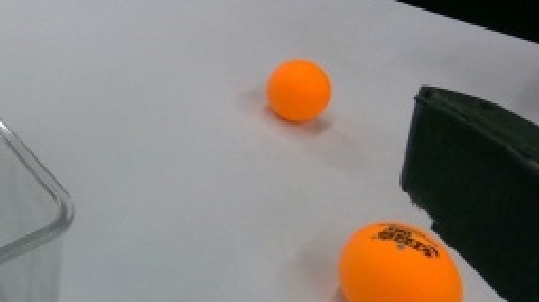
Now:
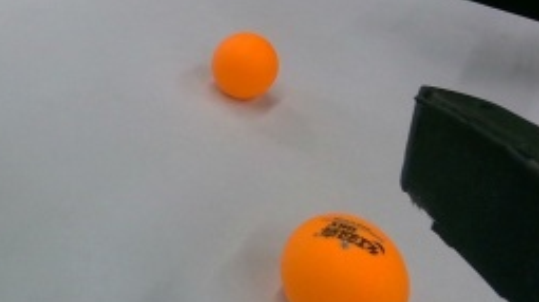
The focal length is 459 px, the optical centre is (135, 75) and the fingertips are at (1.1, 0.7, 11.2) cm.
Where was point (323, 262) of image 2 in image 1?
[379, 262]
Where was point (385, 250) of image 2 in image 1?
[439, 253]
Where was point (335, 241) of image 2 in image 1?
[391, 243]
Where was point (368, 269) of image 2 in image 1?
[423, 269]
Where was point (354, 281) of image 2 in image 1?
[409, 281]
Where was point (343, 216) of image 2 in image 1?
[398, 223]
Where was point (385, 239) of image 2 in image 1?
[438, 244]
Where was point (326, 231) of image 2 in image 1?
[383, 234]
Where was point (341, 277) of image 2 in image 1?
[397, 276]
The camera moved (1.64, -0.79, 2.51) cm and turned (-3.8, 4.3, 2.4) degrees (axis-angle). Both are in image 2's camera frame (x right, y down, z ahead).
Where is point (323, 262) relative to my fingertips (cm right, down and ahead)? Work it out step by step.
Same point in image 1: (379, 262)
Lens distortion: small
Without the rotation = (379, 262) rotated by (3.8, -4.3, -2.4) degrees = (338, 212)
Disparity in y = 212 - 262 = -50 px
Pixels from centre = 212 - 75 = 137 px
Depth = (focal length * move down - pixels from centre * move ahead) / disparity = (459 * (-0.79) - 137 * 2.51) / (-50) = (-362.61 - 343.87) / (-50) = -706.48 / (-50) = 14.1 cm
Right of the camera = (x - centre x) * depth / focal length = (323 - 135) * 14.1 / 459 = 5.8 cm
Down from the camera = (y - centre y) * depth / focal length = (262 - 75) * 14.1 / 459 = 5.7 cm
From the fingertips = (right, down, depth) - fingertips = (5.8, 5.7, 14.1) - (1.1, 0.7, 11.2) = (4.7, 5.0, 2.9) cm
If I closed now, would that point be between the fingertips? no
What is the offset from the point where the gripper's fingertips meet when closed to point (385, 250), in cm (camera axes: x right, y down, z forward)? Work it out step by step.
Same point in image 1: (439, 253)
Lens distortion: small
Without the rotation = (439, 253) rotated by (3.8, -4.3, -2.4) degrees = (392, 201)
Disparity in y = 201 - 250 = -49 px
Pixels from centre = 201 - 75 = 126 px
Depth = (focal length * move down - pixels from centre * move ahead) / disparity = (459 * (-0.79) - 126 * 2.51) / (-49) = (-362.61 - 316.26) / (-49) = -678.87 / (-49) = 13.9 cm
Right of the camera ≈ 7.7 cm
Down from the camera ≈ 5.4 cm
From the fingertips = (right, down, depth) - fingertips = (7.7, 5.4, 13.9) - (1.1, 0.7, 11.2) = (6.6, 4.7, 2.7) cm
If I closed now, would that point be between the fingertips? no
